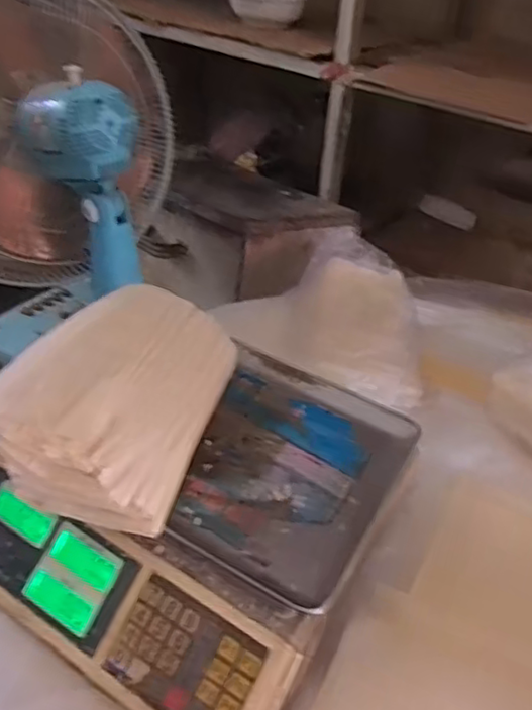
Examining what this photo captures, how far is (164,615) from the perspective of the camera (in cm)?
48.7

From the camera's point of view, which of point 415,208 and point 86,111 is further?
point 415,208

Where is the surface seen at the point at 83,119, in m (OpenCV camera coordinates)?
(-0.205, -0.266, 0.697)

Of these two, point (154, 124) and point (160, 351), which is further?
point (154, 124)

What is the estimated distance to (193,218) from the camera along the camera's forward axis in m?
0.989

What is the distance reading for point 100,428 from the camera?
0.477 metres

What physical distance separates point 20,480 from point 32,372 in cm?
8.1

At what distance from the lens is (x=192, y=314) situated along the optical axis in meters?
0.645

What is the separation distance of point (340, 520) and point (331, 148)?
750 millimetres

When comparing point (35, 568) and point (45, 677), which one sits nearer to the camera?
point (45, 677)

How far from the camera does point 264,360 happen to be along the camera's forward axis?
668 millimetres

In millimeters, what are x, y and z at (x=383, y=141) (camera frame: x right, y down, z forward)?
(267, -487, 1414)

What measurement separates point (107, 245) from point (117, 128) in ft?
0.502

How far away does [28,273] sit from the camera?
0.888 m

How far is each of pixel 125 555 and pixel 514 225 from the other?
3.438 feet

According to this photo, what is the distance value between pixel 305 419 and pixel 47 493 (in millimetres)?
243

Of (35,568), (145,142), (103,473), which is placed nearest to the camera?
(103,473)

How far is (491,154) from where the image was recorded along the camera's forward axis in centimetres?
128.2

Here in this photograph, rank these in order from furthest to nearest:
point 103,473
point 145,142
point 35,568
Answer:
point 145,142, point 35,568, point 103,473

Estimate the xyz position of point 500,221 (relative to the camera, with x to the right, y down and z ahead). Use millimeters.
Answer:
(477, -274, 1276)

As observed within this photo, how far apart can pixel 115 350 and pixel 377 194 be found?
108.3cm

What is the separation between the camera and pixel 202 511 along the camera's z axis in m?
0.514

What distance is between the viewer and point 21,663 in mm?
488
